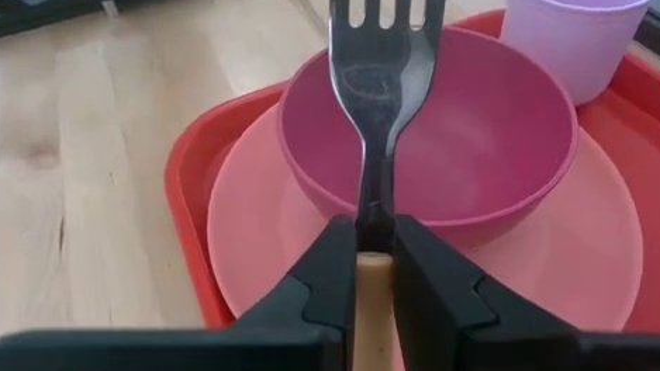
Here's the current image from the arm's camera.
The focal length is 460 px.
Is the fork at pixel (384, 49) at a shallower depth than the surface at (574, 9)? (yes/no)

yes

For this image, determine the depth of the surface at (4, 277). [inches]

About 11.1 in.

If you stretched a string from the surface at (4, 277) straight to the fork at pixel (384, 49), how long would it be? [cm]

I get 29.1 cm.

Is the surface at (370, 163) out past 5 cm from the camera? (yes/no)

yes

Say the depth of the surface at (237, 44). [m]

Close to 0.425 m.

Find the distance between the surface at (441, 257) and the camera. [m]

About 0.081 m from the camera.

